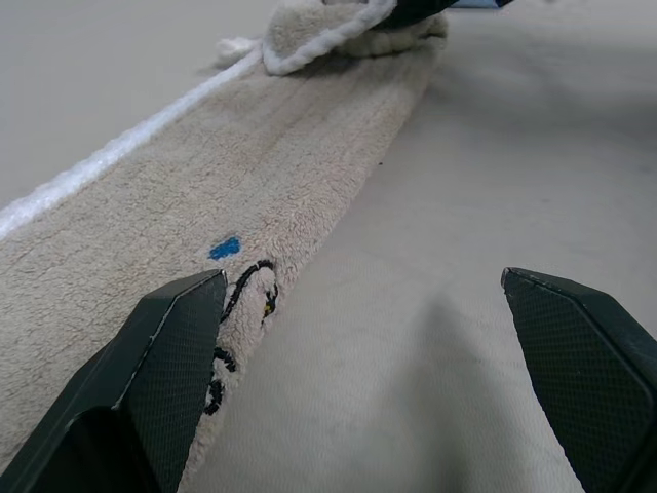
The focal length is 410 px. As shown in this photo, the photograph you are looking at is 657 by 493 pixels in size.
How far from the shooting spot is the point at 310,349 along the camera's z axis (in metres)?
0.112

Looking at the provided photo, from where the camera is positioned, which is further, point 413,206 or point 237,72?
point 237,72

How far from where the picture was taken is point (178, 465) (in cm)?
7.0

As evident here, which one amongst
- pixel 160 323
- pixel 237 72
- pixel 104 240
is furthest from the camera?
pixel 237 72

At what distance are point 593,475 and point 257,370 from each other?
75 mm

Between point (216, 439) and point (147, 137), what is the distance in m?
0.127

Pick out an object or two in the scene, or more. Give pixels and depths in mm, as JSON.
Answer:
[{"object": "printed emblem", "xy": [242, 298], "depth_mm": 112}]

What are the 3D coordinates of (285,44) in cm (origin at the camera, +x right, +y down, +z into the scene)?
(-2.2, -10.6, 21.0)

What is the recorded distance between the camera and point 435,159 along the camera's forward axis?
0.575 feet

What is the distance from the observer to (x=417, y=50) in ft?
0.754

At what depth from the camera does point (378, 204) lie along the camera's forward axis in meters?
0.154

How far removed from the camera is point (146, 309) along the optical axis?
72mm

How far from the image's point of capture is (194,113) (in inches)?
7.25

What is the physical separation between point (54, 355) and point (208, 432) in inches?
1.56

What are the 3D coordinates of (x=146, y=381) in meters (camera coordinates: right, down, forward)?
(-0.028, 0.021, 0.062)

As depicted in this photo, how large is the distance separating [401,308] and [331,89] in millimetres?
127

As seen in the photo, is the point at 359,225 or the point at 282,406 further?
the point at 359,225

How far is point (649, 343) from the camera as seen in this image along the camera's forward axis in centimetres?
6.3
